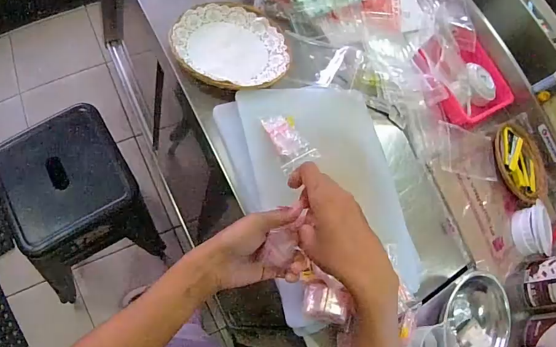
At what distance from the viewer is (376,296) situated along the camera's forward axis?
0.31 meters

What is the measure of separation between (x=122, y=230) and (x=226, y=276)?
1.798ft

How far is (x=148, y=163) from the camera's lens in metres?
1.33

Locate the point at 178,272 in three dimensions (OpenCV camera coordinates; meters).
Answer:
(-0.093, 0.093, 0.340)

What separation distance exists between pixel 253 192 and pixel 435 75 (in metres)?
0.47

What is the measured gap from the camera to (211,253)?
1.139 ft

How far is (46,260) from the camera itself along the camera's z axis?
0.74m

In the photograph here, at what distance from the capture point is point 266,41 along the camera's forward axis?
64.9 centimetres

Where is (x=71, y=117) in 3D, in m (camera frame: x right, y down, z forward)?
(-0.482, -0.147, 0.803)

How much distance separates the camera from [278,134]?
1.781ft

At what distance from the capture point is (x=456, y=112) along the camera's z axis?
72.2 cm

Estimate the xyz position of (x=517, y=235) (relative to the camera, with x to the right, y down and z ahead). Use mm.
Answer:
(516, 111, 686)

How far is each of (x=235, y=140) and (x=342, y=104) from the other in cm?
19.3

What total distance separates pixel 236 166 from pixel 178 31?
255mm

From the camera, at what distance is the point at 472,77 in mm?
771

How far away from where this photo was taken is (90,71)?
1.58 meters
